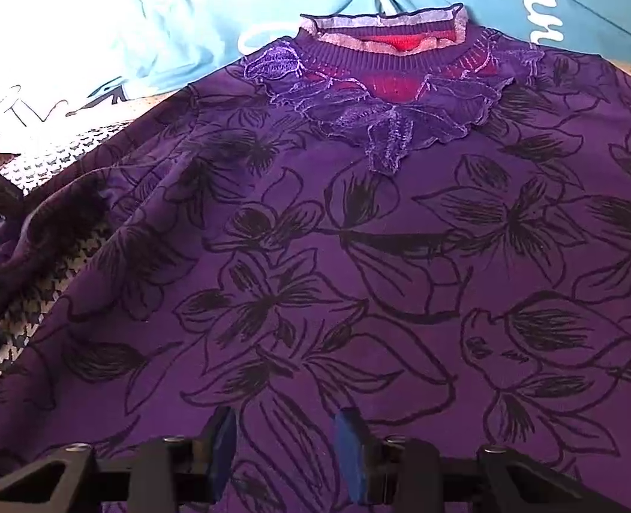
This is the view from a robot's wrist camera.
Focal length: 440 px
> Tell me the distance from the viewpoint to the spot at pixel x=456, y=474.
About 8 centimeters
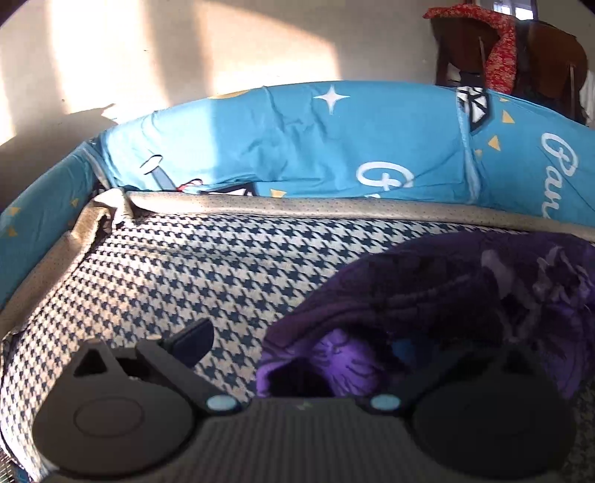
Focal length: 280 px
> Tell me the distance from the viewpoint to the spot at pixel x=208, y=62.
About 63 centimeters
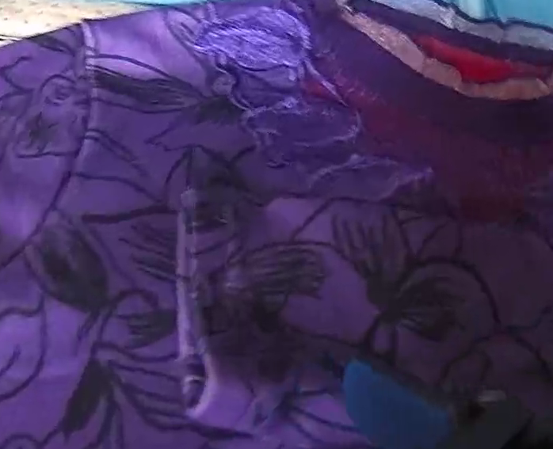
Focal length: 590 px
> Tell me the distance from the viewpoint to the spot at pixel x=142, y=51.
About 27 centimeters
